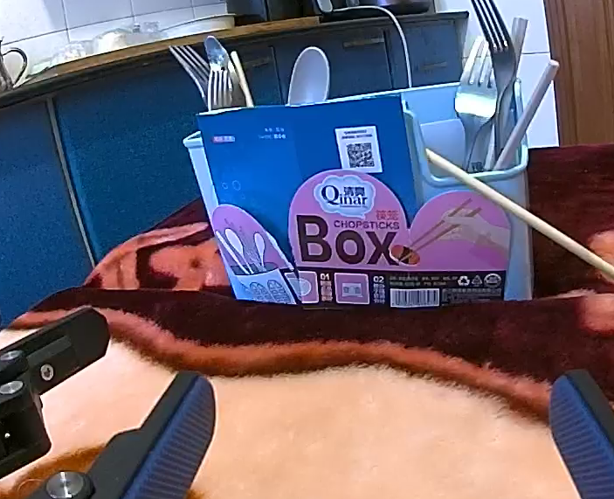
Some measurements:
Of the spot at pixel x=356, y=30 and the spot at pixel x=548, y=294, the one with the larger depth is the spot at pixel x=356, y=30.
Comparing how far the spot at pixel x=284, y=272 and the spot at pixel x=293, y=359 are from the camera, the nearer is the spot at pixel x=293, y=359.
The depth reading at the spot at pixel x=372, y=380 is 23 cm.
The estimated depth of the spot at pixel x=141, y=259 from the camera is 46 cm.
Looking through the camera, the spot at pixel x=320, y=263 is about 29 cm away.
